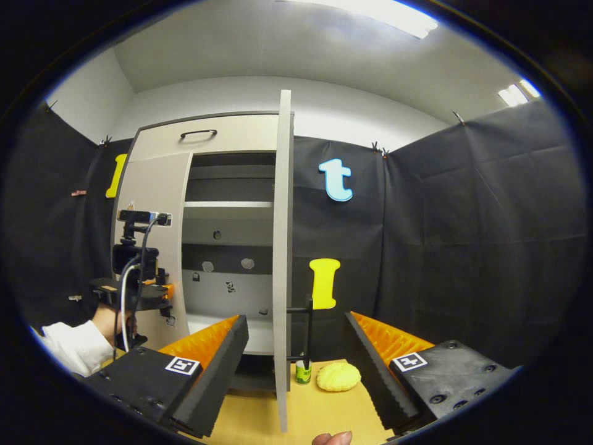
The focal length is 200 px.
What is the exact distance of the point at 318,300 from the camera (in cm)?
91.2

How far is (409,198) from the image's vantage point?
97.5 cm

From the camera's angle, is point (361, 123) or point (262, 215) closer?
point (262, 215)

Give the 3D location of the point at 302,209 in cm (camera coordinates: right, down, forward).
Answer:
(3.2, -7.1, 97.2)

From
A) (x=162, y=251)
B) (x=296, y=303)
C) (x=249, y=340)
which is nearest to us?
(x=162, y=251)

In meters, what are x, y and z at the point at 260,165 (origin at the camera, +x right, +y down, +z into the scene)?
(-0.116, -0.211, 0.610)

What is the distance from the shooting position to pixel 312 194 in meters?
1.00

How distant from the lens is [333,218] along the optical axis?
3.306 feet

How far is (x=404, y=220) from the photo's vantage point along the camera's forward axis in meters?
0.98

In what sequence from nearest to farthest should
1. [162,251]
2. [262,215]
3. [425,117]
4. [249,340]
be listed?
[162,251] < [249,340] < [262,215] < [425,117]

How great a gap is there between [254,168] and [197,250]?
1.397 feet

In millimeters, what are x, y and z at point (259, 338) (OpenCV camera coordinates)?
(-114, 404, 505)

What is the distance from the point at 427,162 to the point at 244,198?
99.2 centimetres

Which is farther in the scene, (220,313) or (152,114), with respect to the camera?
(152,114)

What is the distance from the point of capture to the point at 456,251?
65.5 centimetres

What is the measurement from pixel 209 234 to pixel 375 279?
35.04 inches

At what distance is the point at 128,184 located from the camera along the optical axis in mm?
418

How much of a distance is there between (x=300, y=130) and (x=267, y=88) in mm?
650

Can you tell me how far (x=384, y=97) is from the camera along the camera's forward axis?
1538 mm

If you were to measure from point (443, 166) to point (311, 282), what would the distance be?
38.33 inches

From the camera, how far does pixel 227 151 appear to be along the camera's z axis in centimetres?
48.8

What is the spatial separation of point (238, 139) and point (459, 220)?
3.109 ft

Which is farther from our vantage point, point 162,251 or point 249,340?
point 249,340
